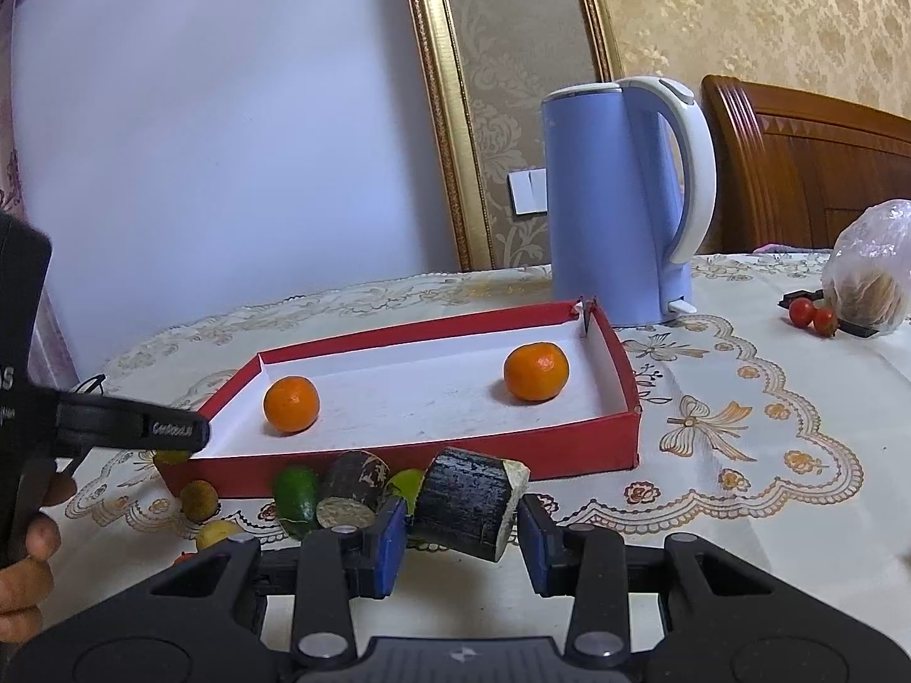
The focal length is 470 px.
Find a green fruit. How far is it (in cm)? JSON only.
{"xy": [298, 491], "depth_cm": 23.5}
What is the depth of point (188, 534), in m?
0.25
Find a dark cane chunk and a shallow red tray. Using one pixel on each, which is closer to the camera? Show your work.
Dark cane chunk: pixel (468, 504), depth ≈ 12.8 cm
Shallow red tray: pixel (618, 353), depth ≈ 29.7 cm
Compare the depths: 12.8 < 29.7
Closer to the camera: dark cane chunk
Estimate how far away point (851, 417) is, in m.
0.23
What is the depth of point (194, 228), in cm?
97.3
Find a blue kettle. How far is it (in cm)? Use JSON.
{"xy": [612, 215], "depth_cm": 37.9}
